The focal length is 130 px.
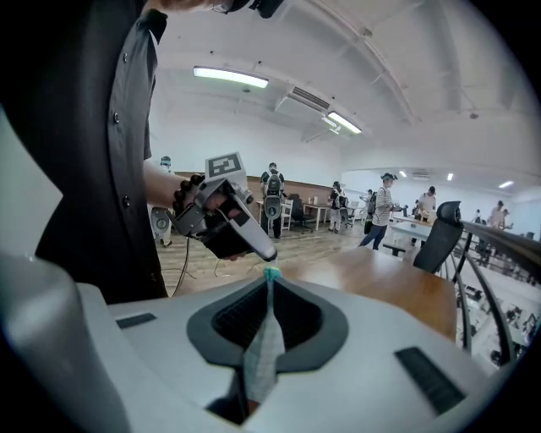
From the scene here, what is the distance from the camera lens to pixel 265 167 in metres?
3.36

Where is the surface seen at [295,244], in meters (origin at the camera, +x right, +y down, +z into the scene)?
(0.513, 0.653, 2.575)

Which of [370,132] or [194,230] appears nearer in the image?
[194,230]

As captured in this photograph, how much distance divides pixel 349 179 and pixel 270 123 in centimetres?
352.6

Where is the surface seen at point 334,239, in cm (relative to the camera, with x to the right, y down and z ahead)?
(158.6, 65.7, 295.1)

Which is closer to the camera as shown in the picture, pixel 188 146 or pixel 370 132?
pixel 188 146

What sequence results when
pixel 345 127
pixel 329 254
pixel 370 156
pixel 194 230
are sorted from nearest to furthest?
pixel 194 230 → pixel 329 254 → pixel 345 127 → pixel 370 156

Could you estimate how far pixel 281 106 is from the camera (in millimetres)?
2075

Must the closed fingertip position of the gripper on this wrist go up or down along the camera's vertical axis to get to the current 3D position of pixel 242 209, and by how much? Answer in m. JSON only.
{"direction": "up", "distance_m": 0.059}

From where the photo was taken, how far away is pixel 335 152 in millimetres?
4128

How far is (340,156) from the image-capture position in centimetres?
425.8

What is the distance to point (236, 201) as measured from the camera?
17.4 centimetres

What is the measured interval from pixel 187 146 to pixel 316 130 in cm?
357.5

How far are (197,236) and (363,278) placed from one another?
1.866 ft

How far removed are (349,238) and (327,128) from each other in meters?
3.07

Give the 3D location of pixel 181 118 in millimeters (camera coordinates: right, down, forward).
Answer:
(-2146, -2274, 2256)

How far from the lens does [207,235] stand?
199 millimetres

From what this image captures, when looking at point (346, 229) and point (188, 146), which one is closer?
point (188, 146)

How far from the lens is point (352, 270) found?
0.47 metres

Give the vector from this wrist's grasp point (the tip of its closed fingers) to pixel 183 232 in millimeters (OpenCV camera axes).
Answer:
(-122, -25, 60)

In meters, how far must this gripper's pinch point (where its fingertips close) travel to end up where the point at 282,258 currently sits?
2.04

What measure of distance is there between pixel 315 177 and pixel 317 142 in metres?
1.18

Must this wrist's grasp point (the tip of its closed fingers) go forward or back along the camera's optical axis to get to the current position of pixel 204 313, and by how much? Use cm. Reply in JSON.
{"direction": "back", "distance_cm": 5.5}

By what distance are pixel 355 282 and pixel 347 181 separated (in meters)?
5.13

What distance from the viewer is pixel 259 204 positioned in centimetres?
355.3

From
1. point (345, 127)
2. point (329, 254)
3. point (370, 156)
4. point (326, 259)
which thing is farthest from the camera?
point (370, 156)

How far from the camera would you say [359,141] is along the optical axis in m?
3.47
